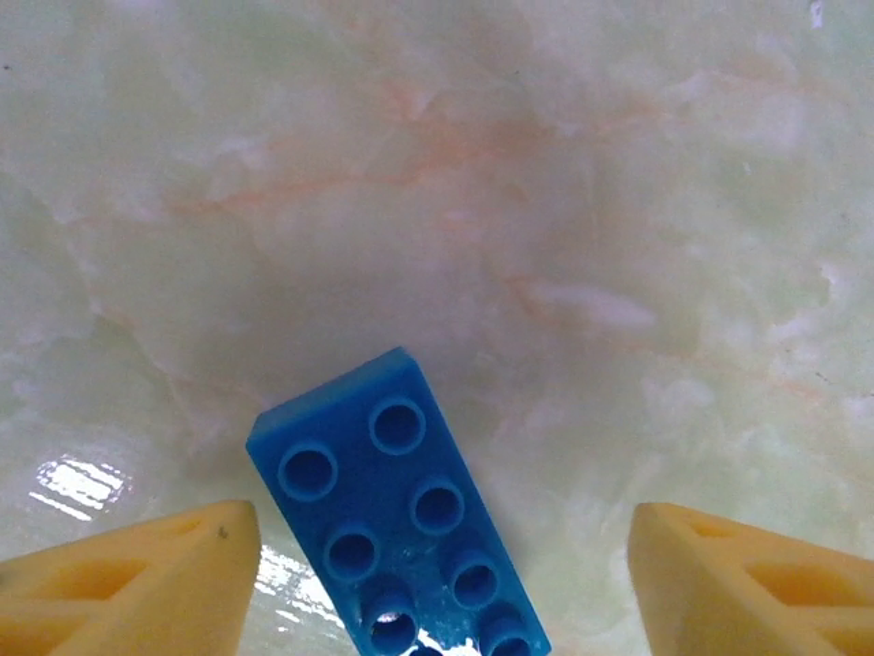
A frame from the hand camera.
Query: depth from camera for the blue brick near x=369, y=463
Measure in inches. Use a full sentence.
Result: In camera coordinates, the blue brick near x=369, y=463 has a depth of 3.5 inches.
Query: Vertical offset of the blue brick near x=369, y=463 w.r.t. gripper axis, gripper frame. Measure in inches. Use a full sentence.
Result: Looking through the wrist camera, the vertical separation between the gripper's forward line and the blue brick near x=369, y=463 is 0.3 inches up.
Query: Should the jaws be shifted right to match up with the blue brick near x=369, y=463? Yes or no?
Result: no
